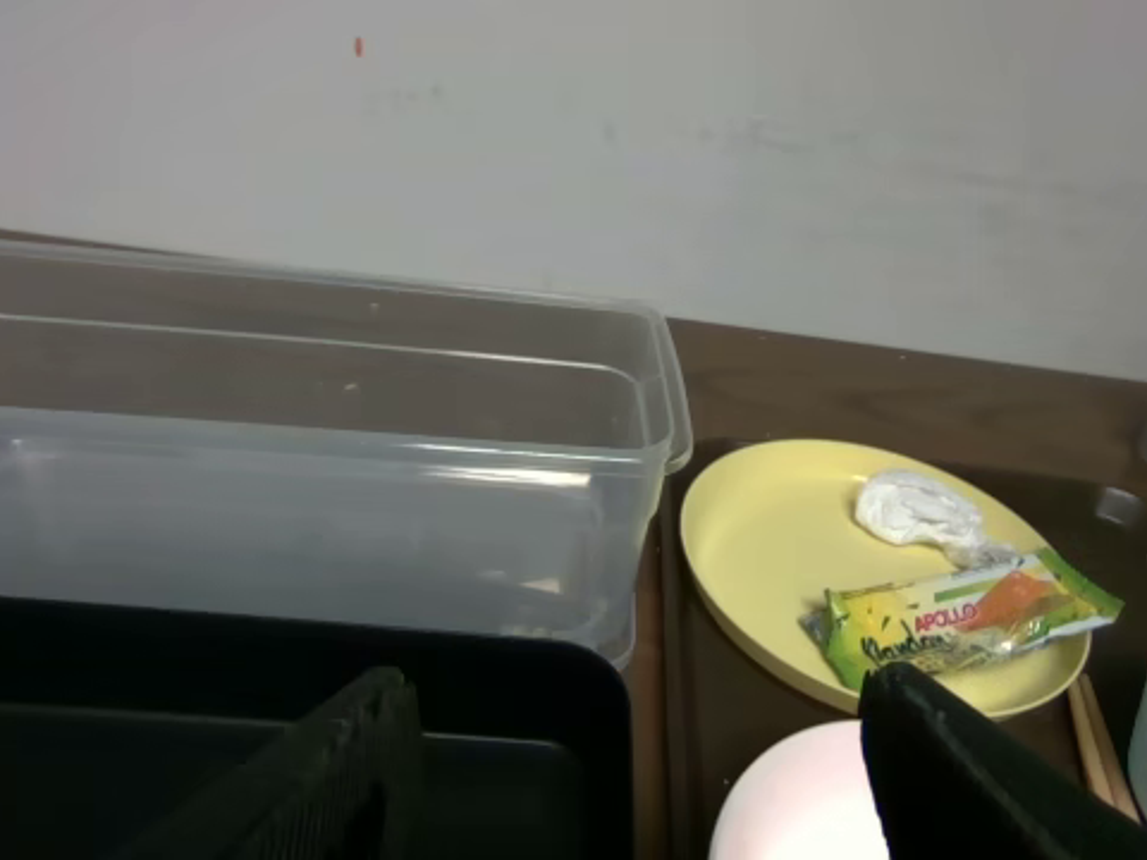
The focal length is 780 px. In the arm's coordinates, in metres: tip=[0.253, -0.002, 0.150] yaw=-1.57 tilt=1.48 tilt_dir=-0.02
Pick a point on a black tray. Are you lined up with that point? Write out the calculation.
Black tray: at (80, 693)
Where the gripper would land if lowered vertically: below the picture
Offset right in the picture: about -0.161 m
Offset up in the picture: about 0.108 m
Picture right, in the arm's axes = (cos(yaw), sin(yaw)) = (cos(-1.57), sin(-1.57)) = (0.001, -1.000)
Picture up, in the arm's axes = (-sin(yaw), cos(yaw)) = (1.000, 0.001)
Move = offset right * picture right + offset up * picture up = -0.161 * (0.001, -1.000) + 0.108 * (1.000, 0.001) = (0.108, 0.161) m
New position = tip + move = (0.253, -0.002) + (0.108, 0.161) = (0.361, 0.159) m
Distance to move = sqrt(0.108^2 + 0.161^2) = 0.194 m
Lined up (within 0.02 m)? 0.194 >= 0.02, so no
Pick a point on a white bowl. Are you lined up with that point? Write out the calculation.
White bowl: at (792, 801)
Where the gripper would land if lowered vertically: below the picture
Offset right in the picture: about 0.068 m
Offset up in the picture: about 0.074 m
Picture right, in the arm's axes = (cos(yaw), sin(yaw)) = (cos(-1.57), sin(-1.57)) = (0.001, -1.000)
Picture up, in the arm's axes = (-sin(yaw), cos(yaw)) = (1.000, 0.001)
Move = offset right * picture right + offset up * picture up = 0.068 * (0.001, -1.000) + 0.074 * (1.000, 0.001) = (0.074, -0.068) m
New position = tip + move = (0.253, -0.002) + (0.074, -0.068) = (0.327, -0.070) m
Distance to move = sqrt(0.074^2 + (-0.068)^2) = 0.100 m
Lined up (within 0.02 m)? 0.100 >= 0.02, so no
